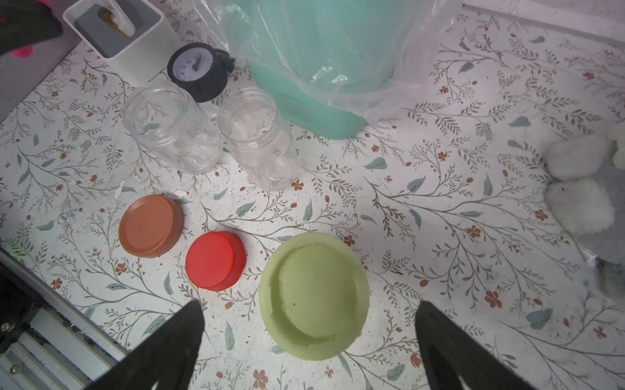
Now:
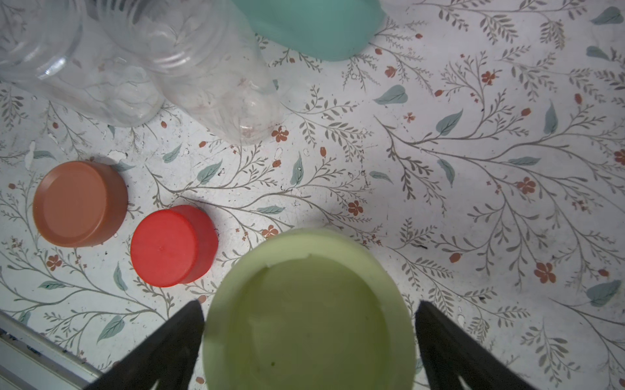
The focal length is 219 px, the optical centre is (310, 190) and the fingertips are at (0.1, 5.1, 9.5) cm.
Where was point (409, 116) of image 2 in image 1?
[388, 178]
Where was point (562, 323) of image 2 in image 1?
[510, 342]
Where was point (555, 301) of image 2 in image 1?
[503, 323]
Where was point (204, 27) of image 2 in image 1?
[270, 129]
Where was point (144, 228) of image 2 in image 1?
[197, 244]
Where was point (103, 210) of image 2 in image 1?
[168, 230]
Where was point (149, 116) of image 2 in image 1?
[208, 168]
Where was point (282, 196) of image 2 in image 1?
[296, 229]
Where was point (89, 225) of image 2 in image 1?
[156, 241]
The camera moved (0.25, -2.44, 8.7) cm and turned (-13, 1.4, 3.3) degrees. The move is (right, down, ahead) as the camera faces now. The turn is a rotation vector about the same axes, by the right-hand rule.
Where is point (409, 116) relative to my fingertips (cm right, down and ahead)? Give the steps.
In image 1: (388, 178)
Lens distortion: small
Corrected for the turn = (388, 178) rotated by (13, -1.4, -3.3) degrees = (383, 122)
Shift in x = 383 - 409 = -26 px
Pixels from centre = 383 - 310 = 73 px
Depth = (focal length * move right - pixels from centre * move ahead) / shift = (219 * 0.25 - 73 * 8.7) / (-26) = (54.75 - 635.1) / (-26) = -580.35 / (-26) = 22.3 cm
Right of the camera: about 10.1 cm
Down from the camera: about -7.1 cm
Offset = (right, down, depth) - fingertips = (10.1, -7.1, 22.3) - (0.1, 5.1, 9.5) = (10.0, -12.2, 12.8) cm
Between the fingers? no
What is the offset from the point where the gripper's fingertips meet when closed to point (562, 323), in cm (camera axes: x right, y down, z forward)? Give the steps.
In image 1: (510, 342)
Lens distortion: small
Corrected for the turn = (510, 342) rotated by (13, -1.4, -3.3) degrees = (485, 266)
Shift in x = 485 - 562 = -77 px
Pixels from centre = 485 - 310 = 175 px
Depth = (focal length * move right - pixels from centre * move ahead) / shift = (219 * 0.25 - 175 * 8.7) / (-77) = (54.75 - 1522.5) / (-77) = -1467.75 / (-77) = 19.1 cm
Right of the camera: about 22.1 cm
Down from the camera: about 10.9 cm
Offset = (right, down, depth) - fingertips = (22.1, 10.9, 19.1) - (0.1, 5.1, 9.5) = (22.0, 5.8, 9.6) cm
Between the fingers? no
